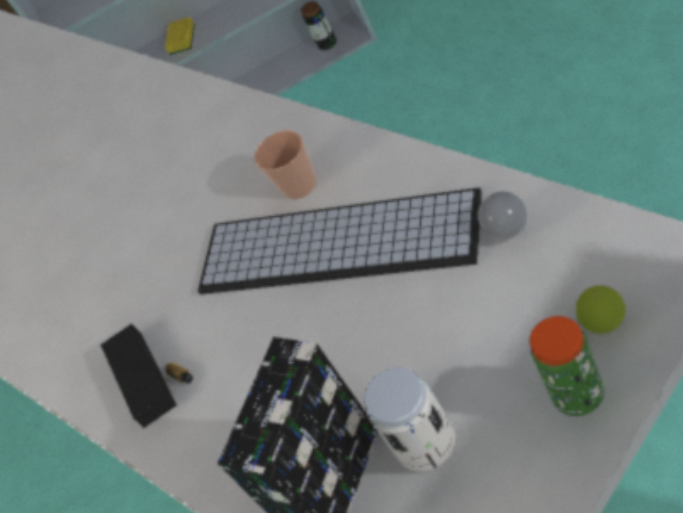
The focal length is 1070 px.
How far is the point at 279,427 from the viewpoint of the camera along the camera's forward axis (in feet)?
3.854

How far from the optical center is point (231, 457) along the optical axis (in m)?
1.174

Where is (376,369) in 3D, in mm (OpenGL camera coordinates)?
(46, -151, -1441)

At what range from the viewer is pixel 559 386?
1.238 meters

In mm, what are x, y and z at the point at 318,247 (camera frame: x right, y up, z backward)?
(-34, 14, -1587)

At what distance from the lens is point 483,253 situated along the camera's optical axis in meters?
1.490

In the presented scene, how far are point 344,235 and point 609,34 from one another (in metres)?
1.501

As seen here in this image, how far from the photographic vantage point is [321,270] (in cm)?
156.0

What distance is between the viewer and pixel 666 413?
212.6 cm

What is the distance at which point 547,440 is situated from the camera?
1.290 meters

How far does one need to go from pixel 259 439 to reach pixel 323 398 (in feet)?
0.353

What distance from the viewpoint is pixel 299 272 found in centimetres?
157.1

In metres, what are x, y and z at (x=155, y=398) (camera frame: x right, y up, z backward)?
(-0.261, -0.199, -1.507)

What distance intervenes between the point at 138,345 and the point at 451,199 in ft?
1.654

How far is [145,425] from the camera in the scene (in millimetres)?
1522

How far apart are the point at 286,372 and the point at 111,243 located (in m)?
0.671
